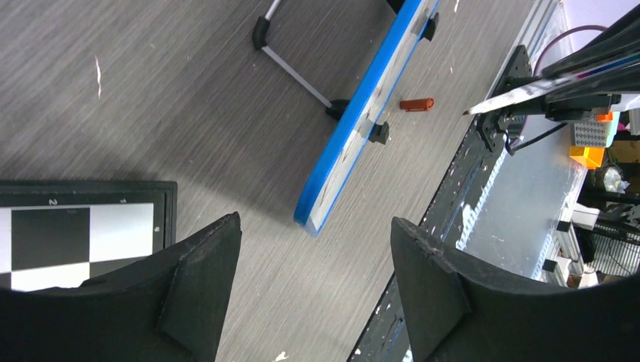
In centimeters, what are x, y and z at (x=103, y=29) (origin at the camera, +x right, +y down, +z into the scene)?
(-14.0, -9.9, 20.9)

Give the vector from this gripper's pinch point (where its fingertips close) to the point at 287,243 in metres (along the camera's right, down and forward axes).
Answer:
(-0.028, 0.042, 0.170)

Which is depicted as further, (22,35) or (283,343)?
(283,343)

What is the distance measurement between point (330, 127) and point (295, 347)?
0.234 m

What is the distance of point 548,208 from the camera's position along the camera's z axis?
0.768 metres

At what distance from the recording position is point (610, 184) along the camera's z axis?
9.148ft

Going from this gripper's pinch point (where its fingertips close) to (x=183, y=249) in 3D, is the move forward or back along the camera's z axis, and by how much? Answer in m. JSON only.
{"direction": "back", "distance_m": 0.049}

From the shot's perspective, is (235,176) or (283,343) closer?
(235,176)

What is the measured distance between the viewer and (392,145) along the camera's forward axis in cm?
39.9

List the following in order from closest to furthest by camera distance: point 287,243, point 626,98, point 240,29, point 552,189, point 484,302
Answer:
point 484,302 < point 240,29 < point 287,243 < point 626,98 < point 552,189

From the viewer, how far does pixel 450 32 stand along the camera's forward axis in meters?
0.445

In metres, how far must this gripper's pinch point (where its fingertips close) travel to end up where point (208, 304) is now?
0.058

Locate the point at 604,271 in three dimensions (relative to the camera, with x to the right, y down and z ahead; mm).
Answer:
(2760, 861, 3127)

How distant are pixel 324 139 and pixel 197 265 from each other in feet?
0.813

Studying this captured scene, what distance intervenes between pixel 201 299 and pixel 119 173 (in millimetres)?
166

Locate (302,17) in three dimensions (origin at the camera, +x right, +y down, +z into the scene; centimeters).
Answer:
(-1.6, -15.2, 29.8)

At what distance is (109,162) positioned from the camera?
0.220 metres

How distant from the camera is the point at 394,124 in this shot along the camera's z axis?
0.395 m

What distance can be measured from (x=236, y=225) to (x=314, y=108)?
20.0 centimetres

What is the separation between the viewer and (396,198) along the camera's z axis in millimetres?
415

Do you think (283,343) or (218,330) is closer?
(218,330)

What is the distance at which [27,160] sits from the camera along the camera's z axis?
0.637ft

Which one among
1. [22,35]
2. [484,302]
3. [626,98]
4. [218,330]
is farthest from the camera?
[626,98]

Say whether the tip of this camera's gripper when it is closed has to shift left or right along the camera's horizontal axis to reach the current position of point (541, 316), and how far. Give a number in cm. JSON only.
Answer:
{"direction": "right", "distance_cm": 3.7}

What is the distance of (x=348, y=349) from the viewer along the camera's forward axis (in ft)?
1.291

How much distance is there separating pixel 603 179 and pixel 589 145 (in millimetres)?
2757

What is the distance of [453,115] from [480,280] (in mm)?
447
